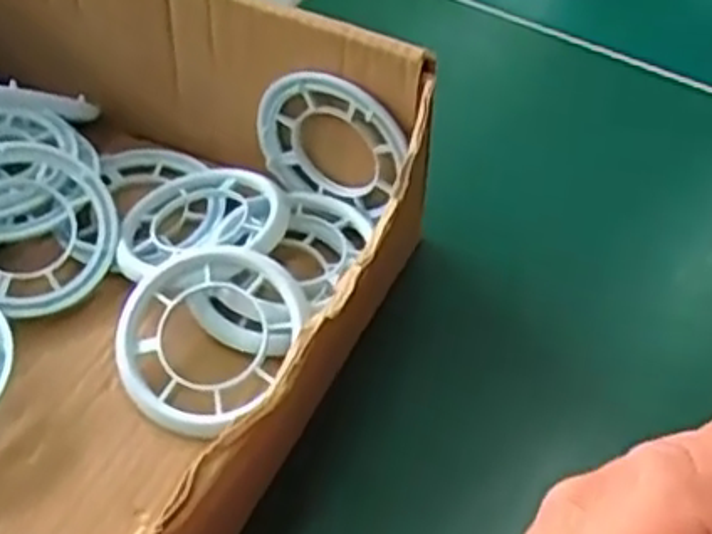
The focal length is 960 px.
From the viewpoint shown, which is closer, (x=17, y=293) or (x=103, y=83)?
(x=17, y=293)

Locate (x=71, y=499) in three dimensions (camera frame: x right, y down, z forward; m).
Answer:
(-0.077, 0.063, 0.258)

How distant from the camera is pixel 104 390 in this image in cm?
28.2

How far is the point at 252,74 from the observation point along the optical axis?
317 mm

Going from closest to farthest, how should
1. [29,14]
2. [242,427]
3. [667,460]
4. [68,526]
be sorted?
1. [667,460]
2. [242,427]
3. [68,526]
4. [29,14]

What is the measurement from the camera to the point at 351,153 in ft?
1.019

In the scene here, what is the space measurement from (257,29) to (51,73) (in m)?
0.099

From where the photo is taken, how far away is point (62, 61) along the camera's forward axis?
348 millimetres

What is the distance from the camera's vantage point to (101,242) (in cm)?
30.6

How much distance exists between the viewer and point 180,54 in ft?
1.066

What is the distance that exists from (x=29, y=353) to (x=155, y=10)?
0.118 metres

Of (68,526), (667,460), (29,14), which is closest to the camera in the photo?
(667,460)

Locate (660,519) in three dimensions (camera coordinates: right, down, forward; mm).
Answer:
(46, 38, 144)

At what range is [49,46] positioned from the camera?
1.131 feet

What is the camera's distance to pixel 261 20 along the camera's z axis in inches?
11.73

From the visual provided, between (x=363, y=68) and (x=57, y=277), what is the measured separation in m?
0.116

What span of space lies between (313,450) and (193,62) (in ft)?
0.453

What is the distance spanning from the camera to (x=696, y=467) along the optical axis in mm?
147

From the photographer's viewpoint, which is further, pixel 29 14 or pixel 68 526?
pixel 29 14

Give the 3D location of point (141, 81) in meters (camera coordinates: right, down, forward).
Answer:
(-0.076, -0.066, 0.340)

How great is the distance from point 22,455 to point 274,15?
0.149m

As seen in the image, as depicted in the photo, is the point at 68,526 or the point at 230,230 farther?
the point at 230,230

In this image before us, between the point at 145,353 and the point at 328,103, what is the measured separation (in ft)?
0.310
